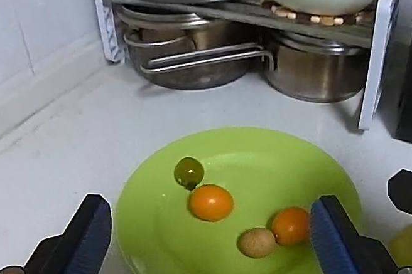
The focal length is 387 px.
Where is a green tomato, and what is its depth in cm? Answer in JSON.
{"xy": [188, 171], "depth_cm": 36.4}
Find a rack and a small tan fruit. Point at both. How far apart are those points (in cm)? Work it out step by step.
Rack: at (247, 10), depth: about 43.5 cm
Small tan fruit: at (256, 242), depth: about 29.3 cm
Gap across the image: about 21.8 cm
Depth gap = 43.5 - 29.3 = 14.2 cm
Straight-line distance = sqrt(gap across the image^2 + depth gap^2) = sqrt(21.8^2 + 14.2^2) = 26.0 cm
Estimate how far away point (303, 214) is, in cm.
30.6
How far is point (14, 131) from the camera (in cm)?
47.2
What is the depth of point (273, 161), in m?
0.392
